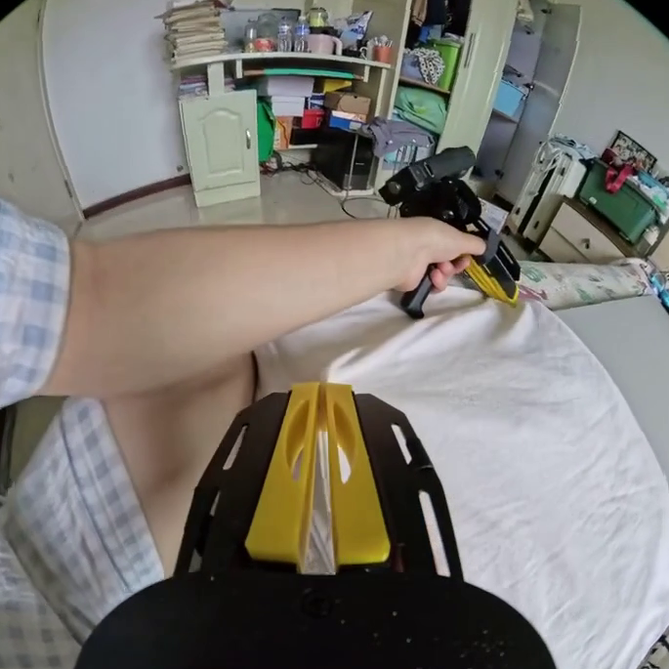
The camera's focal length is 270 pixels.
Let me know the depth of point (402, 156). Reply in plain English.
Point (402, 156) sits about 68.0 inches away.
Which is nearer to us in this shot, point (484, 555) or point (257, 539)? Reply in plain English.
Point (257, 539) is closest.
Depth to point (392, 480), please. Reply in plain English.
Close to 2.7 inches.
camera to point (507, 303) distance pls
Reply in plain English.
12.0 inches from the camera.
